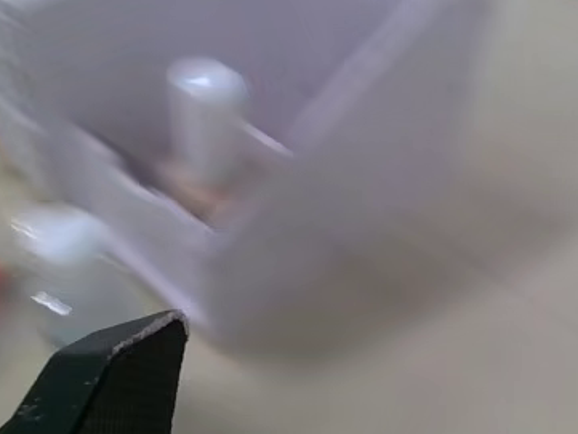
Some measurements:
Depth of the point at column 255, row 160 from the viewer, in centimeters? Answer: approximately 25.4 cm
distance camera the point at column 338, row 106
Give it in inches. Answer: approximately 10.6 in
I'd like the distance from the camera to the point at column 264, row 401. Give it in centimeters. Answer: approximately 27.4 cm
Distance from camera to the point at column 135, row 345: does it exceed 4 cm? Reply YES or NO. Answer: YES
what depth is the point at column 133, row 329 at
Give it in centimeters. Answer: approximately 8.9 cm
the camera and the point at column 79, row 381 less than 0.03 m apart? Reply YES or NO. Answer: NO
